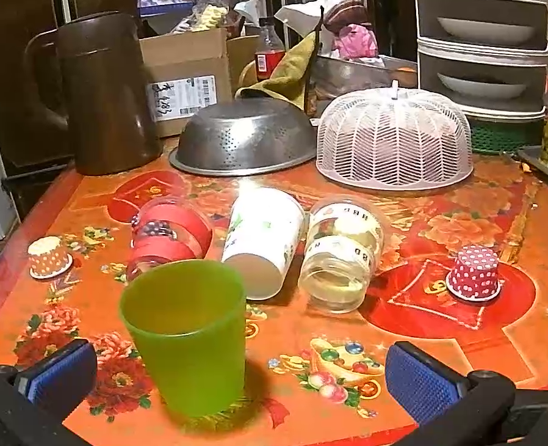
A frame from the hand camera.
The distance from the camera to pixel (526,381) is 27.2 centimetres.
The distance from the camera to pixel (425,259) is 42.0 centimetres.
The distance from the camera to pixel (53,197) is 64.0 centimetres.
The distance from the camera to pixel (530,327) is 31.8 centimetres.
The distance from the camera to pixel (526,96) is 62.1 centimetres.
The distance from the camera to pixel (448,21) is 63.9 centimetres.
